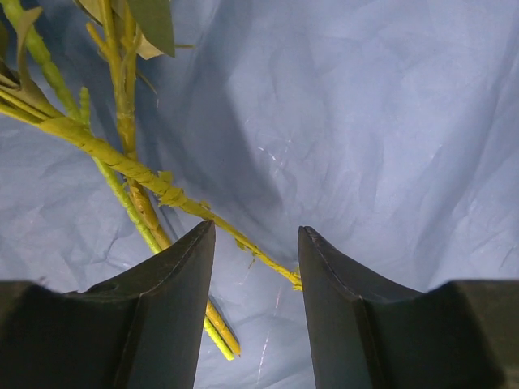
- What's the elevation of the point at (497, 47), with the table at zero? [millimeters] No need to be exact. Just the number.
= 0
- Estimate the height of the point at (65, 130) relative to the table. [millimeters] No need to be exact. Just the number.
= 28
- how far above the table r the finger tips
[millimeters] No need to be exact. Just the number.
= 25
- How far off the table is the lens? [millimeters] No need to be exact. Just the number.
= 150
